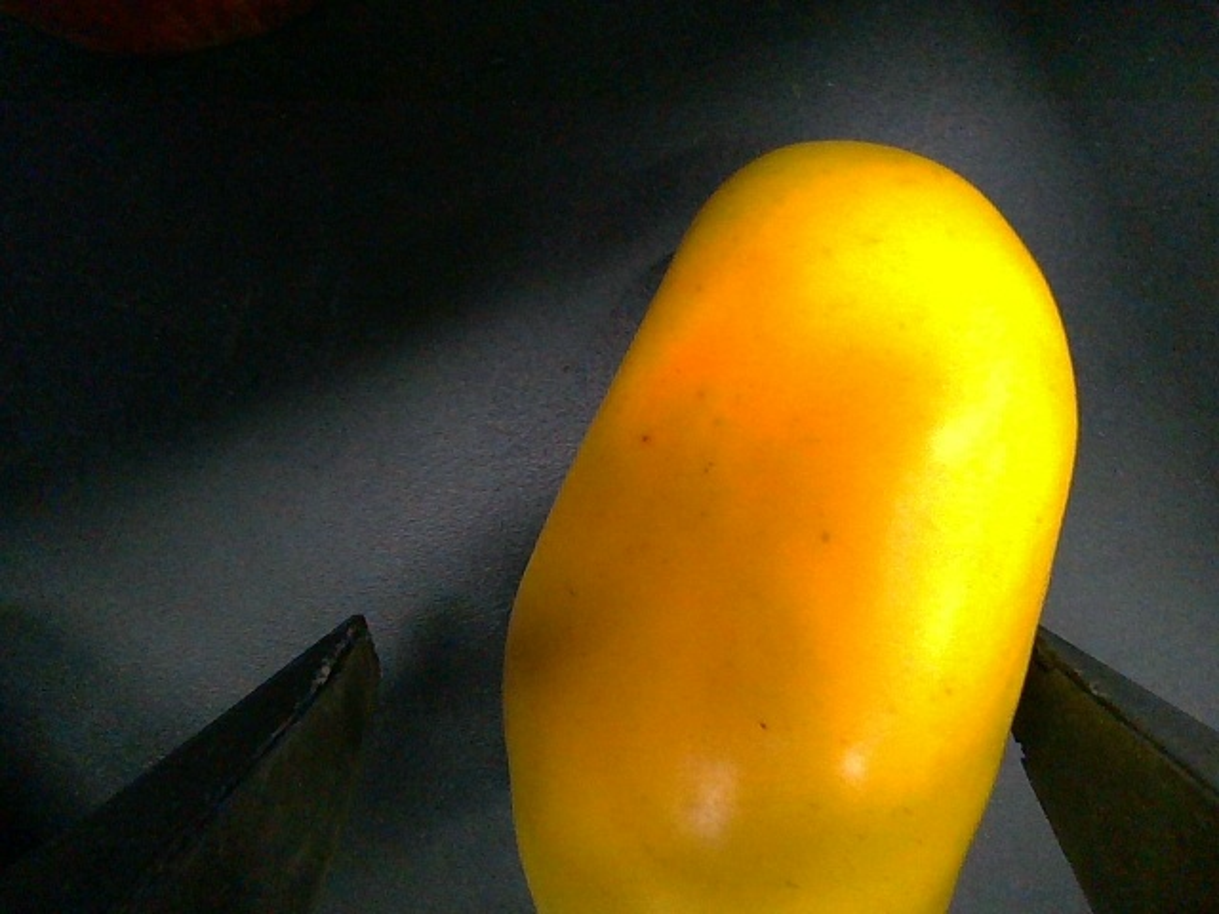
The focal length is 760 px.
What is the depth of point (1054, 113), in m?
0.129
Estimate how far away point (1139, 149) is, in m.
0.131
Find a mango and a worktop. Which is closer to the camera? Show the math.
Mango: pixel (800, 536), depth ≈ 7.2 cm
Worktop: pixel (288, 343), depth ≈ 12.5 cm
Compare the depths: 7.2 < 12.5
Closer: mango
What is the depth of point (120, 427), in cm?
12.3
